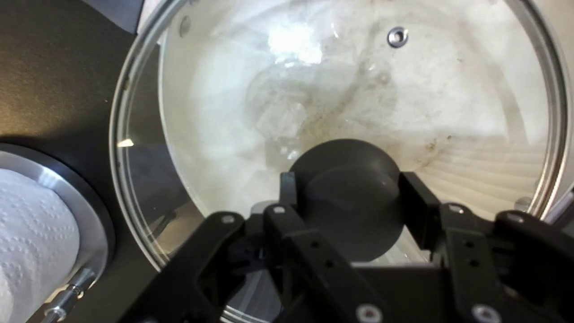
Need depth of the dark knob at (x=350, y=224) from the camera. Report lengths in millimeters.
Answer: 153 millimeters
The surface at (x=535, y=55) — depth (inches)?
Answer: 7.2 inches
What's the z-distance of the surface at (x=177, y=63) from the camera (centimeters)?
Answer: 18.6 centimeters
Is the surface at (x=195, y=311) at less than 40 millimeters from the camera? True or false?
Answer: False
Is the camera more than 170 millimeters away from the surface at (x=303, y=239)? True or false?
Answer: False
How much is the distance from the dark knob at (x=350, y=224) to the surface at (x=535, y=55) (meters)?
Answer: 0.143 meters
